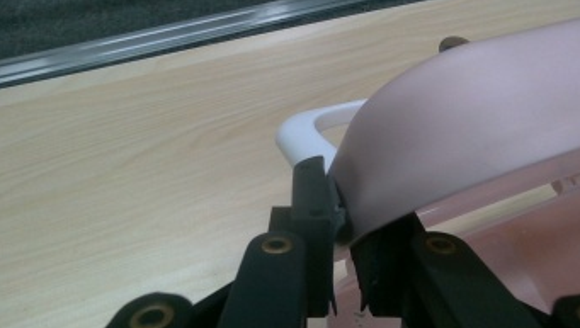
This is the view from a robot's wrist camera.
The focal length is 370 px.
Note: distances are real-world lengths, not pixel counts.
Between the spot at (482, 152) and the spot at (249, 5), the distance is 134 cm.
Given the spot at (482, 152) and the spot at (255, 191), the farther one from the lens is the spot at (255, 191).
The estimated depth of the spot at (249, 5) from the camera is 128 cm.
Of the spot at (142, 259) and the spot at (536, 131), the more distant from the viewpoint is the spot at (142, 259).
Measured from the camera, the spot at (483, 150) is 6 cm away.
